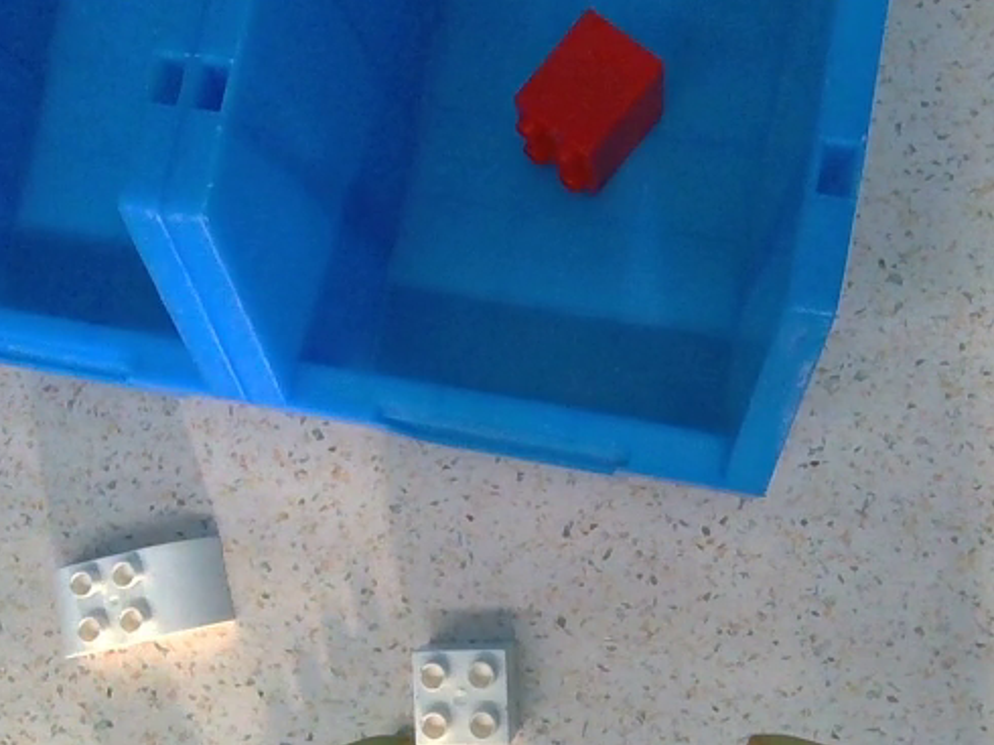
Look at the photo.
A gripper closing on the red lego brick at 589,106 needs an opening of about 4.9 centimeters.
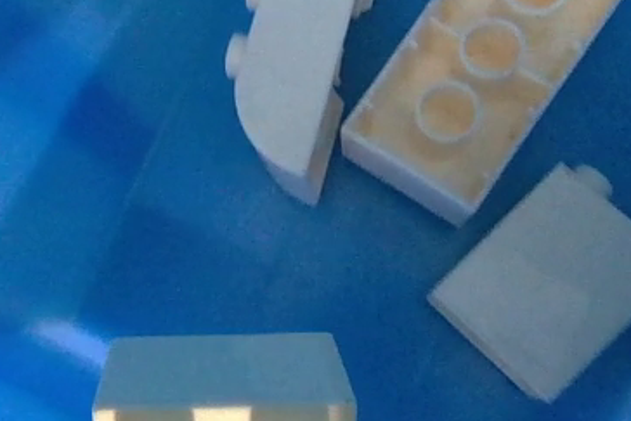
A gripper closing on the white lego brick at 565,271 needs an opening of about 3.9 centimeters.
